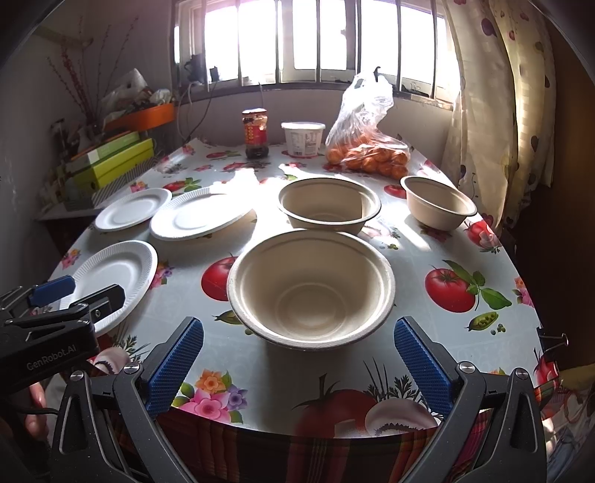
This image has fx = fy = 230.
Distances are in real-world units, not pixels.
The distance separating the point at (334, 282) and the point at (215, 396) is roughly 14.7 cm.
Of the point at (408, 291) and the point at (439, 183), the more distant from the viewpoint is the point at (439, 183).
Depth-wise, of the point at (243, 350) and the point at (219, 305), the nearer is the point at (243, 350).
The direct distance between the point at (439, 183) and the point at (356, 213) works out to 19.6 cm.
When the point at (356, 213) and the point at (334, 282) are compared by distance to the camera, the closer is the point at (334, 282).
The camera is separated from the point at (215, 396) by 13.6 cm.
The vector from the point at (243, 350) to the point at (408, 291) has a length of 16.6 cm.
